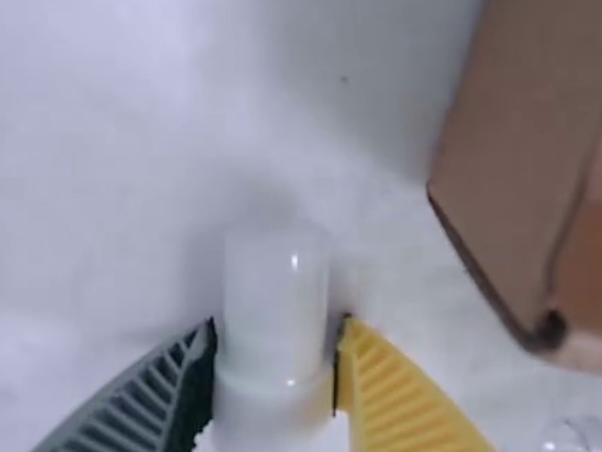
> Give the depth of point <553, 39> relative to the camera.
Seen from the camera, point <553, 39> lies at a depth of 3.1 in.
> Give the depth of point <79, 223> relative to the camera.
Seen from the camera, point <79, 223> lies at a depth of 4.5 in.
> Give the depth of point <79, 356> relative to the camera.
Seen from the camera, point <79, 356> lies at a depth of 4.9 in.
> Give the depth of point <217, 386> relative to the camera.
Seen from the camera, point <217, 386> lies at a depth of 4.6 in.
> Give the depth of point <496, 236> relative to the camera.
Seen from the camera, point <496, 236> lies at a depth of 3.3 in.
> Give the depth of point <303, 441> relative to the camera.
Seen from the camera, point <303, 441> lies at a depth of 4.6 in.
